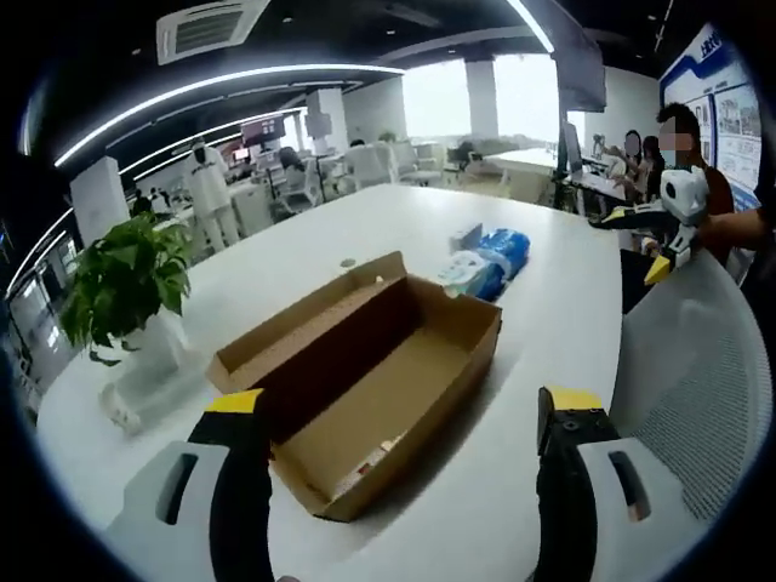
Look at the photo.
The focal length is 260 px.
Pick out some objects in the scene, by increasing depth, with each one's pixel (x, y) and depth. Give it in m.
open cardboard box: [357, 374], 0.334 m
blue wipes package: [508, 249], 0.486 m
computer monitor: [570, 135], 0.828 m
white office chair: [309, 195], 2.854 m
white office chair: [365, 163], 2.870 m
white office chair: [409, 166], 3.382 m

